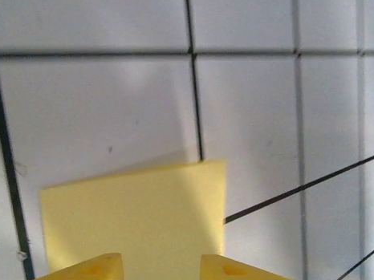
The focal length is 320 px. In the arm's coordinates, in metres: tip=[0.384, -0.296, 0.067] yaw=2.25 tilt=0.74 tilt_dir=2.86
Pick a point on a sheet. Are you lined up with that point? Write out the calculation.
Sheet: pixel (141, 216)
Going straight down, the gripper lands at: (80, 223)
Gap right in the image ~ 0.032 m
Gap up in the image ~ -0.002 m
Image right, in the arm's axes = (cos(yaw), sin(yaw)) = (cos(2.25), sin(2.25)) = (-0.628, 0.778)
Image up, in the arm's axes = (-sin(yaw), cos(yaw)) = (-0.778, -0.628)
Move = gap right * image right + gap up * image up = 0.032 * (-0.628, 0.778) + (-0.002) * (-0.778, -0.628) = (-0.019, 0.026) m
Goal = tip + move = (0.384, -0.296) + (-0.019, 0.026) = (0.365, -0.270) m
Distance to move = sqrt((-0.019)**2 + 0.026**2) = 0.032 m
Lined up (within 0.02 m)? 0.032 >= 0.02, so no
